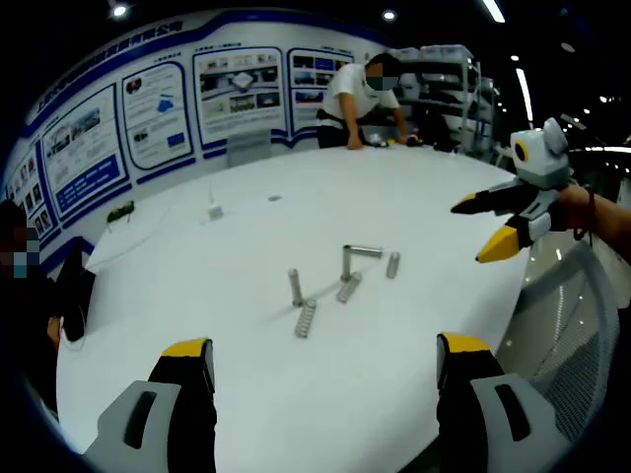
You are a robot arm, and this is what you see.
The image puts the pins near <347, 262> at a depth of 28.4 cm.
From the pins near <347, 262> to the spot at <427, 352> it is 15.9 cm.
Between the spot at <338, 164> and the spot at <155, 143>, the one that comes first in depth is the spot at <338, 164>.
